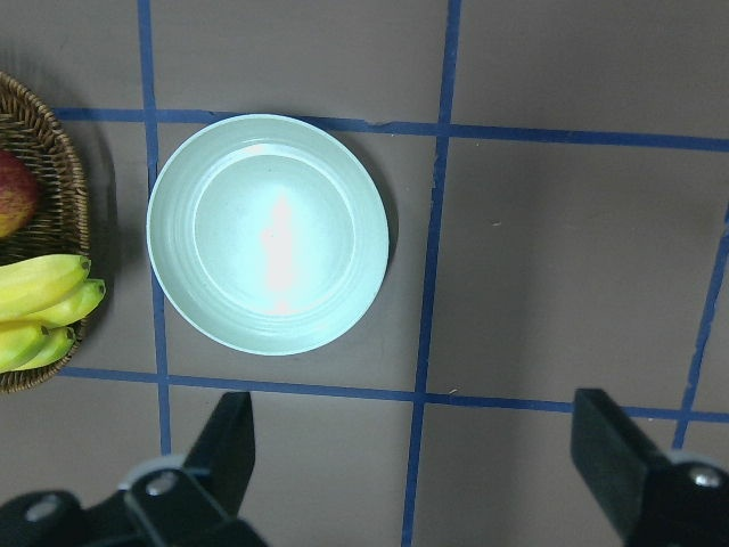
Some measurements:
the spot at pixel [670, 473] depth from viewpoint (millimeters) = 102
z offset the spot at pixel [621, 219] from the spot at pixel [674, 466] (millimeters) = 333
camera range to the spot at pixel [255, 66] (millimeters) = 419
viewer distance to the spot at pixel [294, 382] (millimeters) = 487
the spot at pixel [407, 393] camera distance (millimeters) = 486
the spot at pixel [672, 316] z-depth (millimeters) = 455
